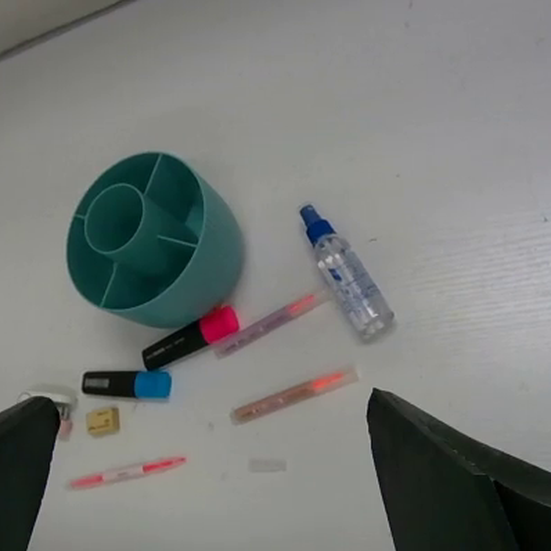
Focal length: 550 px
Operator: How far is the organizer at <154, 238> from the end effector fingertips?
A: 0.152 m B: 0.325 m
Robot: B: 0.325 m
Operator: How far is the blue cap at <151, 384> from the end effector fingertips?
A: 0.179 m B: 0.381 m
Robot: B: 0.381 m
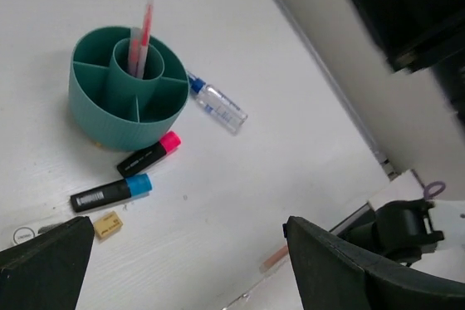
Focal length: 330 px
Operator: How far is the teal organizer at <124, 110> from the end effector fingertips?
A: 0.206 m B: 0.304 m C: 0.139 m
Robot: B: 0.304 m
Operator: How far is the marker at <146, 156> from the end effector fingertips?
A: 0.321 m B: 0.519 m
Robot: A: 0.321 m
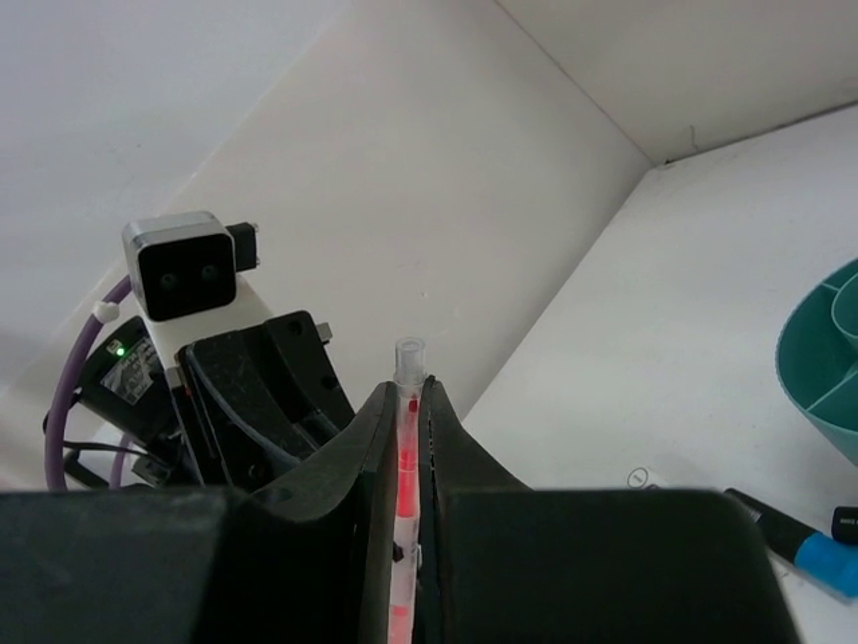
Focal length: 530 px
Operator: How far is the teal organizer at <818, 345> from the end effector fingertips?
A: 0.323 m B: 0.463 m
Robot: A: 0.323 m
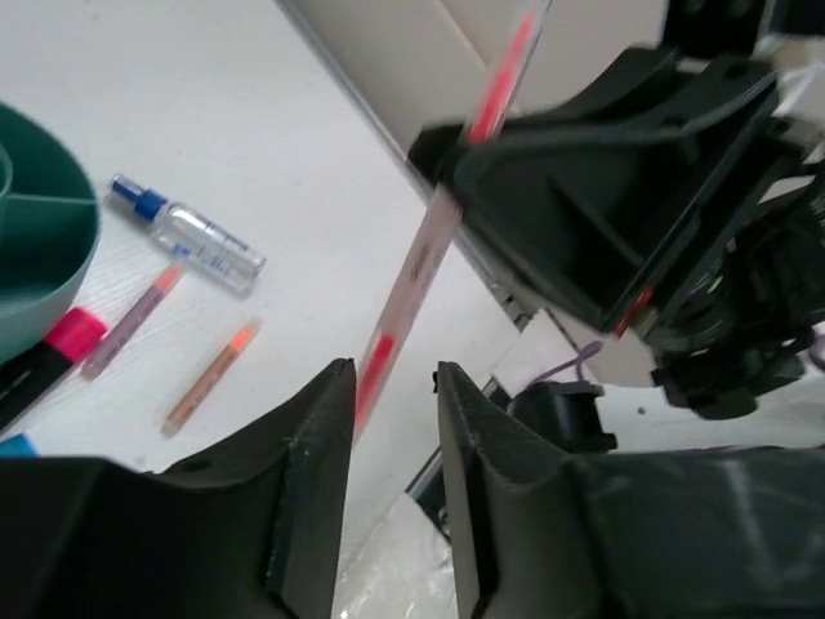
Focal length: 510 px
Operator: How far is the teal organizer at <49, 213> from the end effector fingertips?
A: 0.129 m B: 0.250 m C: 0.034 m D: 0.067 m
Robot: B: 0.250 m
